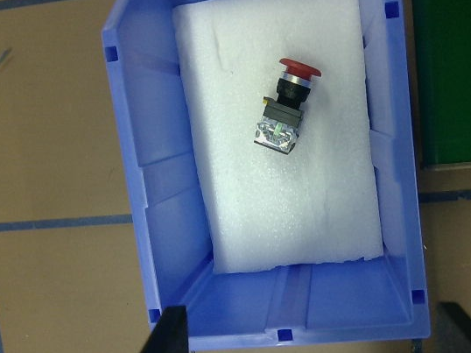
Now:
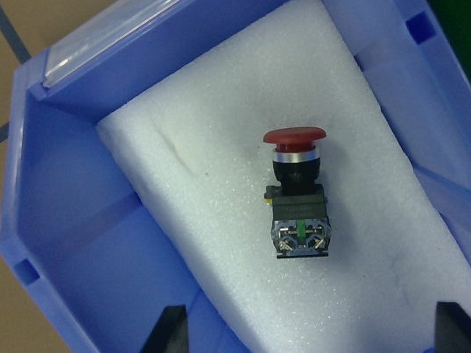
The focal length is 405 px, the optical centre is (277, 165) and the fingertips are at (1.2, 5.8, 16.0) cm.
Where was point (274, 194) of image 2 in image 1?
[270, 100]
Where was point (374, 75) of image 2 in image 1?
[367, 49]
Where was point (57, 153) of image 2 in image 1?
[147, 9]
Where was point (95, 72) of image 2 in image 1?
out of view
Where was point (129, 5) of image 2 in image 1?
out of view
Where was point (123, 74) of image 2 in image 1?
out of view
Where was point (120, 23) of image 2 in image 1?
out of view
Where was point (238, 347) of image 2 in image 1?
[199, 201]
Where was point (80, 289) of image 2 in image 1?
[132, 85]
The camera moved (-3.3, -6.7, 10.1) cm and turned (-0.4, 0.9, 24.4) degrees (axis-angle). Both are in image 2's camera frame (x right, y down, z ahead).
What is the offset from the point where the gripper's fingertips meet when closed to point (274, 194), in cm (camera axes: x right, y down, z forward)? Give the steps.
Match in image 1: (270, 100)
Lens distortion: small
Corrected for the turn = (270, 100) rotated by (0.4, -0.9, -24.4) degrees = (237, 107)
Parallax in y = 107 - 194 = -87 px
Pixels from centre = 107 - 165 = -58 px
Depth = (focal length · move down - pixels from centre · move ahead) / parallax = (405 · (-6.7) - (-58) · 10.1) / (-87) = (-2713.5 - (-585.8)) / (-87) = -2127.7 / (-87) = 24.5 cm
Right of the camera = (x - centre x) · depth / focal length = (274 - 277) · 24.5 / 405 = -0.2 cm
Down from the camera = (y - centre y) · depth / focal length = (194 - 165) · 24.5 / 405 = 1.8 cm
Offset = (right, down, depth) - fingertips = (-0.2, 1.8, 24.5) - (1.2, 5.8, 16.0) = (-1.4, -4.0, 8.5) cm
Between the fingers? no
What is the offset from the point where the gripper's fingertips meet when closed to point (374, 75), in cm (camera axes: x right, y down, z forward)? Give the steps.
Match in image 1: (367, 49)
Lens distortion: small
Corrected for the turn = (367, 49) rotated by (0.4, -0.9, -24.4) degrees = (304, 21)
Parallax in x = 304 - 374 = -70 px
Pixels from centre = 304 - 277 = 27 px
Depth = (focal length · move right - pixels from centre · move ahead) / parallax = (405 · (-3.3) - 27 · 10.1) / (-70) = (-1336.5 - 272.7) / (-70) = -1609.2 / (-70) = 23.0 cm
Right of the camera = (x - centre x) · depth / focal length = (374 - 277) · 23.0 / 405 = 5.5 cm
Down from the camera = (y - centre y) · depth / focal length = (75 - 165) · 23.0 / 405 = -5.1 cm
Offset = (right, down, depth) - fingertips = (5.5, -5.1, 23.0) - (1.2, 5.8, 16.0) = (4.3, -10.9, 7.0) cm
Between the fingers? no
